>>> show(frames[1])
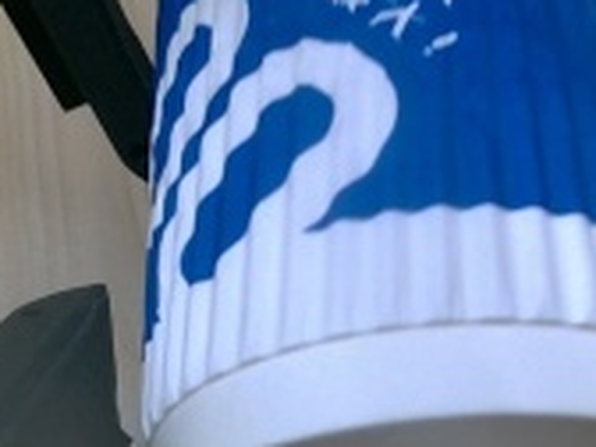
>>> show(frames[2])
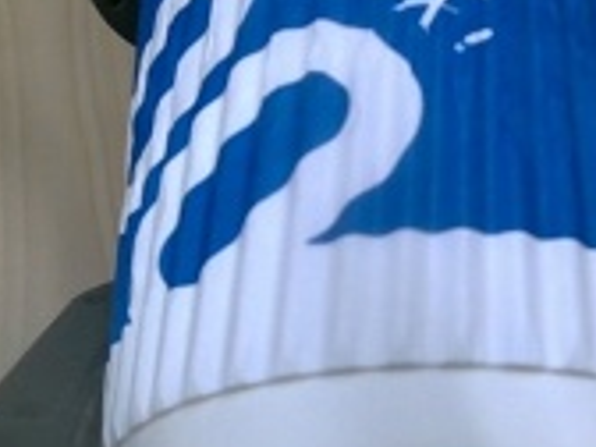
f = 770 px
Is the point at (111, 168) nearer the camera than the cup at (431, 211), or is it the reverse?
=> The cup at (431, 211).
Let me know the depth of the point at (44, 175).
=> 0.224 meters.
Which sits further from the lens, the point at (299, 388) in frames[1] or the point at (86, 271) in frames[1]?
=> The point at (86, 271) in frames[1].
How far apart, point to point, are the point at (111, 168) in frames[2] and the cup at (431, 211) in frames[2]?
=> 0.179 meters.
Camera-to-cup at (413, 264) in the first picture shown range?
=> 0.049 meters.
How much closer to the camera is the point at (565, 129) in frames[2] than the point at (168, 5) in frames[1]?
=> 0.024 meters.
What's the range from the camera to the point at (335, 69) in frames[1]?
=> 0.060 meters.
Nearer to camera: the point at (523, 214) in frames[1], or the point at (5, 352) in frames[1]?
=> The point at (523, 214) in frames[1].
